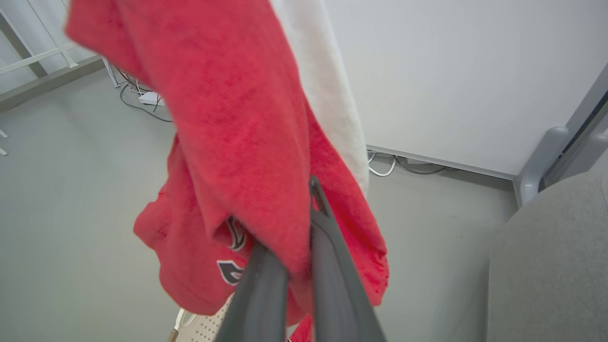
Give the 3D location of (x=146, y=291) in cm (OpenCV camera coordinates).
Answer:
(-38.5, 30.1, 56.2)

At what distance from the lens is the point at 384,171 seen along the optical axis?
0.776 meters

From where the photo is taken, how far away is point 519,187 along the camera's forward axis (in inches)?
23.02

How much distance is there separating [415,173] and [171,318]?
2.551 ft

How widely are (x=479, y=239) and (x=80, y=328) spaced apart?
984 millimetres

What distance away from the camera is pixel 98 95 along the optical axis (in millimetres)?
1561

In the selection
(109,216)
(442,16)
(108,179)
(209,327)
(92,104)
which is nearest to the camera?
(209,327)

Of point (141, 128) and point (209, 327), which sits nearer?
point (209, 327)

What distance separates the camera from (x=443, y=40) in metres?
0.491

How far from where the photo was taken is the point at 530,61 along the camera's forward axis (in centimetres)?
44.2

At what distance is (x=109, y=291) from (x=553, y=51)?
1.120 m

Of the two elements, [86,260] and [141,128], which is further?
[141,128]

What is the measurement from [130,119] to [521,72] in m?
1.594

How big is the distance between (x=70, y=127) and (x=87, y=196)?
78.1 cm

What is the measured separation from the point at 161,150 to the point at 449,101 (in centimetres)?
107.1

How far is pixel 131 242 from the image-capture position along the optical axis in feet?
2.195

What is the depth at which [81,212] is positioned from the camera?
30.78 inches

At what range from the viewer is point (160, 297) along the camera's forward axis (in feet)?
1.788

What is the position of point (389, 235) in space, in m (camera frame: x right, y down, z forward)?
(0.229, 0.173, 0.608)

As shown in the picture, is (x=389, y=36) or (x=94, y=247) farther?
(x=94, y=247)

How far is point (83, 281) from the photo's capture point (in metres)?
0.593

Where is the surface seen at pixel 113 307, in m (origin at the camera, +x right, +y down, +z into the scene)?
(-0.455, 0.332, 0.539)

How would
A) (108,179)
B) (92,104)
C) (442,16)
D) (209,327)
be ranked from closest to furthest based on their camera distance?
1. (209,327)
2. (442,16)
3. (108,179)
4. (92,104)
